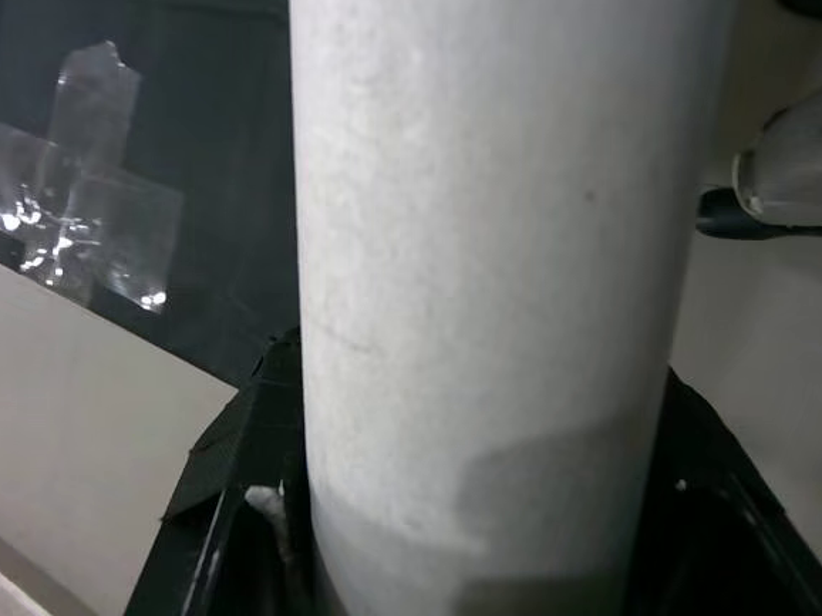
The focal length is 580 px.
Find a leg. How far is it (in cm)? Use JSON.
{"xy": [499, 219], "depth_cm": 4.9}
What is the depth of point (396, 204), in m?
0.051
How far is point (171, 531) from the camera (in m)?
0.060
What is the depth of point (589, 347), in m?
0.053
